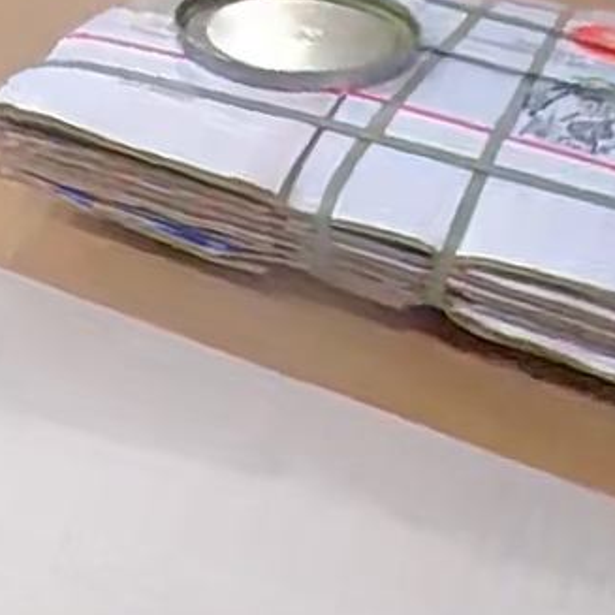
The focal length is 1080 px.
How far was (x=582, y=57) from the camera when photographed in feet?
2.616

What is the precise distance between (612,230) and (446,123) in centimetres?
12.6

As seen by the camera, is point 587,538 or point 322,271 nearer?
point 587,538

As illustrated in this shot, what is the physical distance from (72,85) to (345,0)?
0.223 meters

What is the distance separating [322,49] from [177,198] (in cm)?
19.9

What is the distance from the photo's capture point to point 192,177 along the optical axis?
658mm

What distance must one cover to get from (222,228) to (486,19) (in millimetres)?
311

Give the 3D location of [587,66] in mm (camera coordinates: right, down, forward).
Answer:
(205, -176, 781)

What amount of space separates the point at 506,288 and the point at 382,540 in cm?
17.0

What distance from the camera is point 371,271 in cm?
65.1

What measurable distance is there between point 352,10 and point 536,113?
0.169 m

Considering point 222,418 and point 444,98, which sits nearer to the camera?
point 222,418

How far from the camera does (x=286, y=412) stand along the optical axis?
59.8 cm

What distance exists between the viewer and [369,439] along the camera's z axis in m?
0.582

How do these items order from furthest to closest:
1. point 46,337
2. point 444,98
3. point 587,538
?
point 444,98, point 46,337, point 587,538

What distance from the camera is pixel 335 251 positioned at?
2.120 feet

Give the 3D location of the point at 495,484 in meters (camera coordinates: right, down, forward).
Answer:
(0.098, 0.093, 0.564)

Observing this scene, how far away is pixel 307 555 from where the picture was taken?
0.515 metres

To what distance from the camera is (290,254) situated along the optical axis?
2.169 ft

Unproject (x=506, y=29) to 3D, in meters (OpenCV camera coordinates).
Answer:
(0.153, -0.214, 0.821)

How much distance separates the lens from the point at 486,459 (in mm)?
579

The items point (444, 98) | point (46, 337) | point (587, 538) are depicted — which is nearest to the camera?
point (587, 538)

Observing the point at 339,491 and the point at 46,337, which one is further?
the point at 46,337
